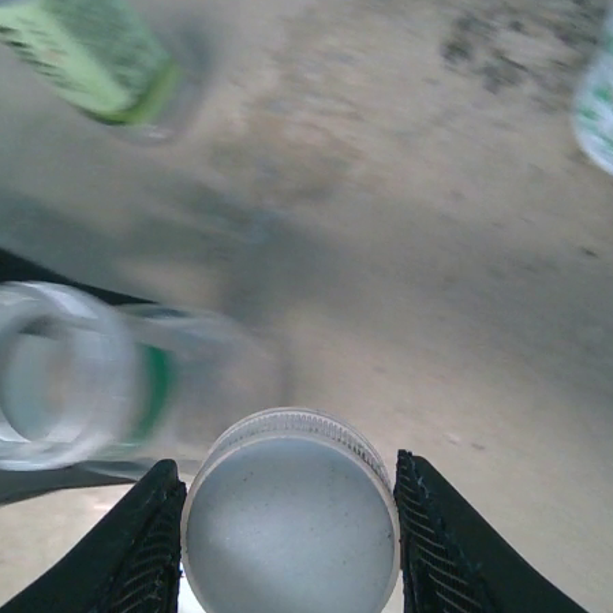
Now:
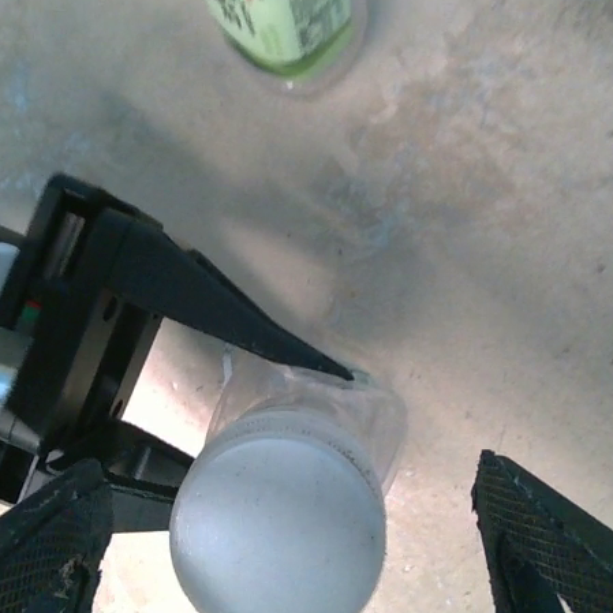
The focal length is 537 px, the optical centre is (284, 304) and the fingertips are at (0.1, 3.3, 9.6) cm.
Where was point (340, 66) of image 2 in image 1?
[184, 103]
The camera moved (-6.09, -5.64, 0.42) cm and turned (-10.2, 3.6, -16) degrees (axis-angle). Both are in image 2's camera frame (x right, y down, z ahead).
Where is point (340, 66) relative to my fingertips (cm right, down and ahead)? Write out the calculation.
Match in image 1: (184, 103)
Lens distortion: small
With the camera's turn undone = (184, 103) rotated by (10.2, -3.6, 16) degrees = (218, -45)
Parallax in x = 218 - 340 = -122 px
Pixels from centre = 218 - 284 = -66 px
Depth = (focal length * move right - pixels from centre * move ahead) / parallax = (537 * (-6.09) - (-66) * 0.42) / (-122) = (-3270.33 - (-27.72)) / (-122) = -3242.61 / (-122) = 26.6 cm
Right of the camera = (x - centre x) * depth / focal length = (340 - 284) * 26.6 / 537 = 2.8 cm
Down from the camera = (y - centre y) * depth / focal length = (66 - 304) * 26.6 / 537 = -11.8 cm
Offset = (right, down, depth) - fingertips = (2.8, -11.8, 26.6) - (0.1, 3.3, 9.6) = (2.7, -15.1, 17.0) cm
Between the fingers? no
